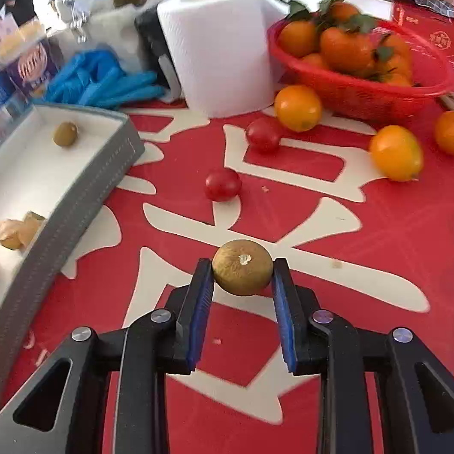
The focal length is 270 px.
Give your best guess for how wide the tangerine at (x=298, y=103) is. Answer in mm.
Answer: 33
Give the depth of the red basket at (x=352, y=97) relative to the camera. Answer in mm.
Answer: 163
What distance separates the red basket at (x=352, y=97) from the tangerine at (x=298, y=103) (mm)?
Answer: 39
